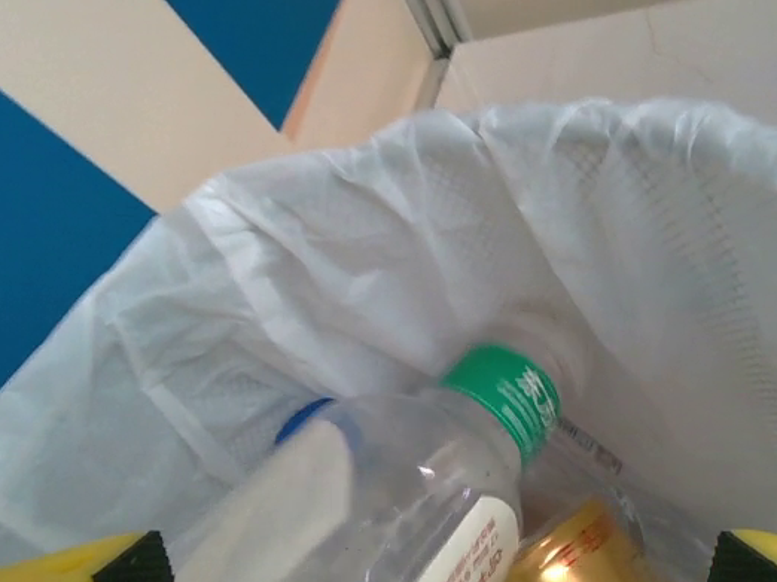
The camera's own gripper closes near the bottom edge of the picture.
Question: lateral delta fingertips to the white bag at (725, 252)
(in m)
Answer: Right by 0.065m

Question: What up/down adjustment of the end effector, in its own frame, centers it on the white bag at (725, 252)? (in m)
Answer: Up by 0.034m

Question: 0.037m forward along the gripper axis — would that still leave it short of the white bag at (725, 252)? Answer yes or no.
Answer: Yes

